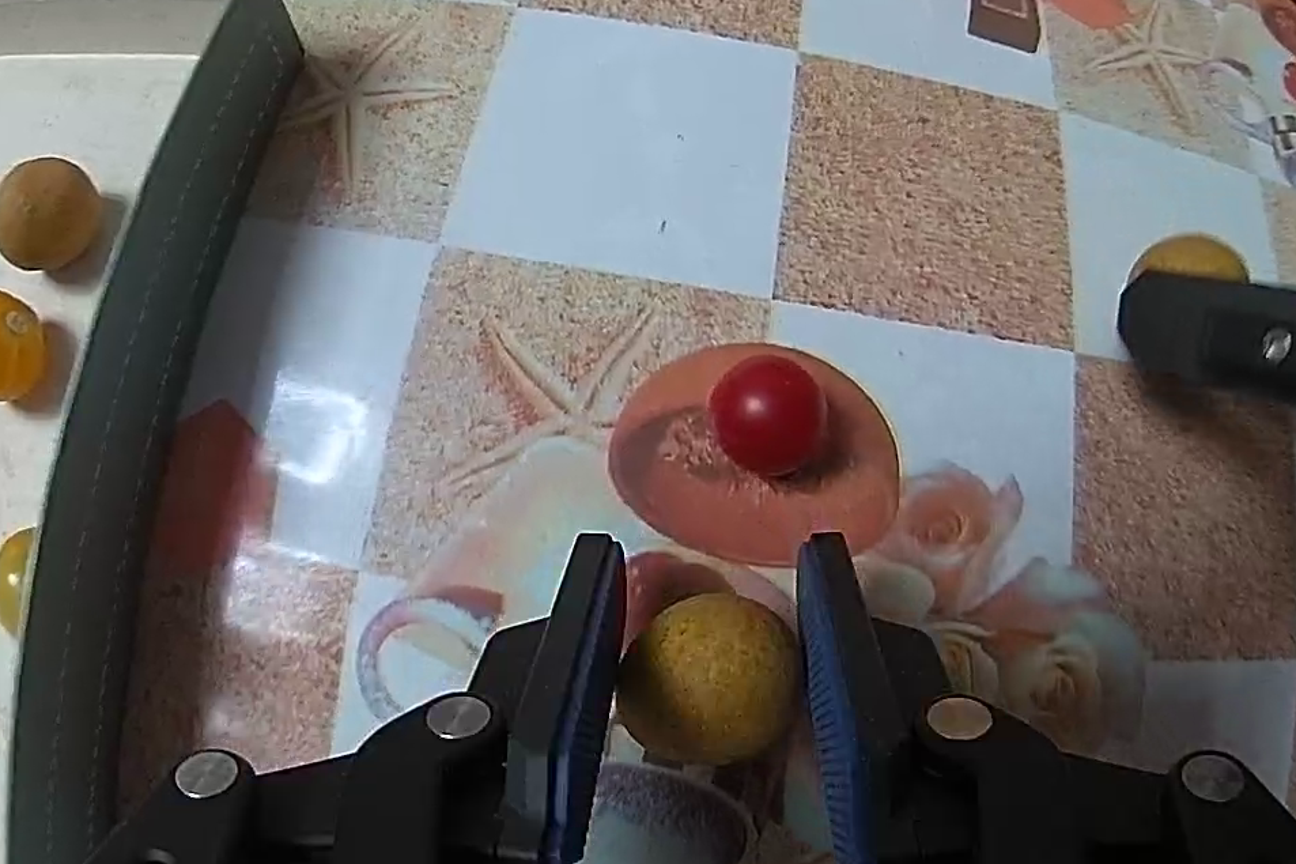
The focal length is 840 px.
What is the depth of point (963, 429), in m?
0.158
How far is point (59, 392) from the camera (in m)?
0.133
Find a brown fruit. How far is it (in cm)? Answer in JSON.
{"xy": [41, 202], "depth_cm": 12.6}
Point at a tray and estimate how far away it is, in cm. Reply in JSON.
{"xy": [155, 97], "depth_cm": 16.0}
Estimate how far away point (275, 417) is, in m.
0.142
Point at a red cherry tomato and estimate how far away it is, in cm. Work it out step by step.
Position in the image: (767, 403)
Edge pixels: (750, 358), (789, 473)
Apparent size = sqrt((789 - 750)^2 + (473 - 358)^2) = 121 px
Physical size ≈ 2.1 cm
Depth = focal length * physical size / apparent size = 840 * 2.1 / 121 = 14.6 cm
